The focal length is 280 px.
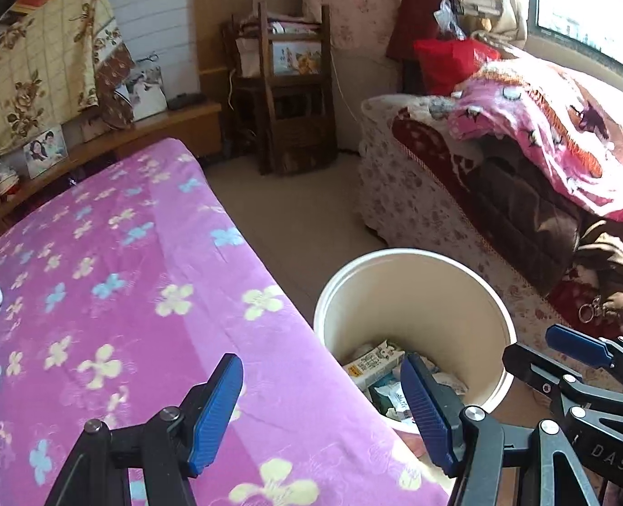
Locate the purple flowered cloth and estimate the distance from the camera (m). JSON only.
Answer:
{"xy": [115, 319], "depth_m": 0.209}

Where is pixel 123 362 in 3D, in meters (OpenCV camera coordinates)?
(-0.154, 0.083, 0.177)

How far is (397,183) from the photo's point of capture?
752 millimetres

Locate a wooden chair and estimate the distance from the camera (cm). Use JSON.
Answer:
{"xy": [293, 110], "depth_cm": 136.0}

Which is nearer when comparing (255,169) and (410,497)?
(410,497)

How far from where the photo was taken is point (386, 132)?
70.2 centimetres

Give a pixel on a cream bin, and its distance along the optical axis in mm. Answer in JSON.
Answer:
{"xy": [416, 265], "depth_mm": 397}

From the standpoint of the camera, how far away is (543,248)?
1.245 feet

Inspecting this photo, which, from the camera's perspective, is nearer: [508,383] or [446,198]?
[508,383]

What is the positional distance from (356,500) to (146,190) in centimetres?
48.3

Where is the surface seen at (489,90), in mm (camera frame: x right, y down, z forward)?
(362, -355, 424)

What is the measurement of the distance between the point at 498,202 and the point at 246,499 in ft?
1.851

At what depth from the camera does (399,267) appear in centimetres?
40.0

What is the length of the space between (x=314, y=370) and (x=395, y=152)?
2.208 ft

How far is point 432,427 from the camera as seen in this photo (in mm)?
71

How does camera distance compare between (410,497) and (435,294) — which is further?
(435,294)

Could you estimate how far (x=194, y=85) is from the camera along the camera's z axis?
51.01 inches

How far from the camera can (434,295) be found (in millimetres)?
413

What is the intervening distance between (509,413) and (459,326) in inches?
15.44

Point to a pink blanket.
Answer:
[548, 124]

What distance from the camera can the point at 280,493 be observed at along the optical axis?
0.378 feet
